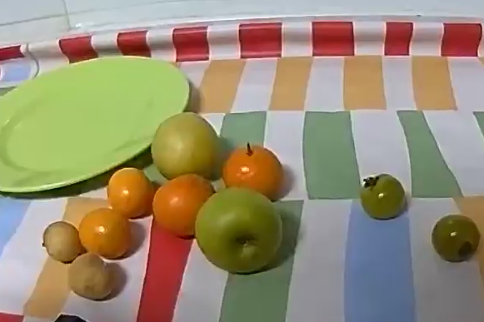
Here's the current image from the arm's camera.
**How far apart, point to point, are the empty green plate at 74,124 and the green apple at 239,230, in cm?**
About 24.9 centimeters.

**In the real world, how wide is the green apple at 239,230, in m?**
About 0.050 meters.

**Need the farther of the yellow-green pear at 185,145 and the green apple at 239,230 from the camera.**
The yellow-green pear.

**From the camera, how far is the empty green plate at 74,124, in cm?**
About 43.4 centimeters.

